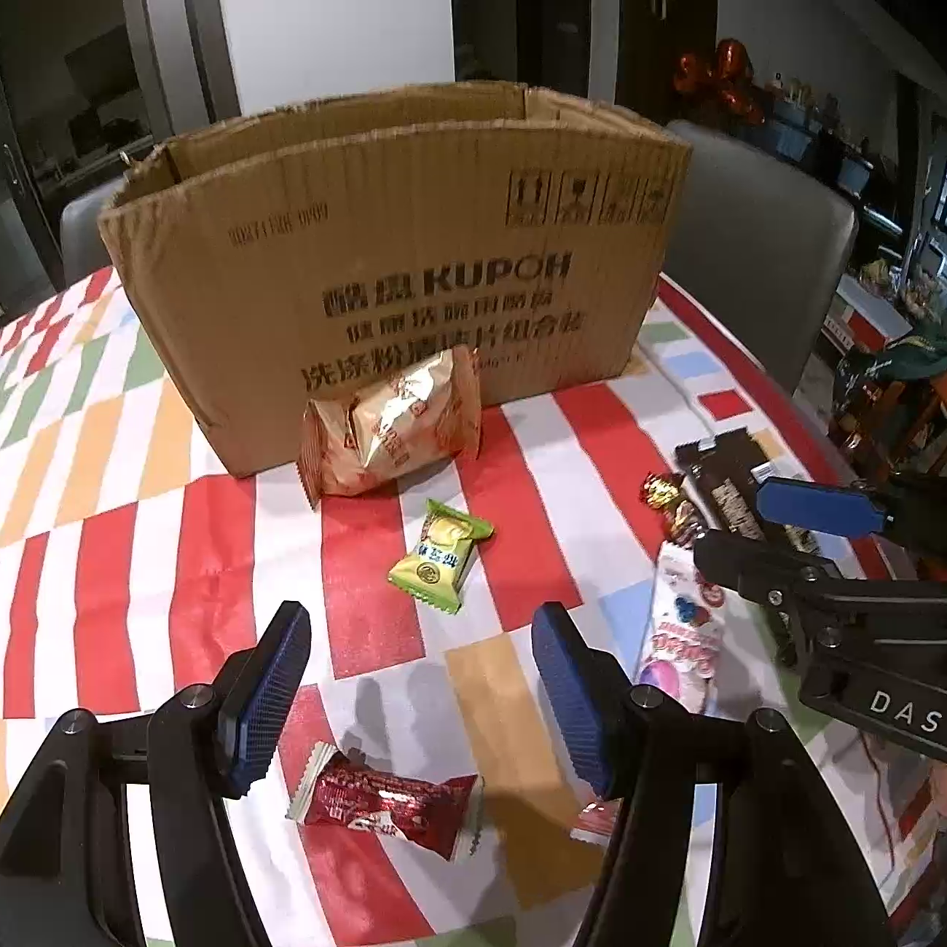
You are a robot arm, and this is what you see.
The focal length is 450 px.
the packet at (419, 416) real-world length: 8 cm.
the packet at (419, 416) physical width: 4 cm.
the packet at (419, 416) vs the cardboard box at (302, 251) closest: The cardboard box.
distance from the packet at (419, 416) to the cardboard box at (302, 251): 7 cm.
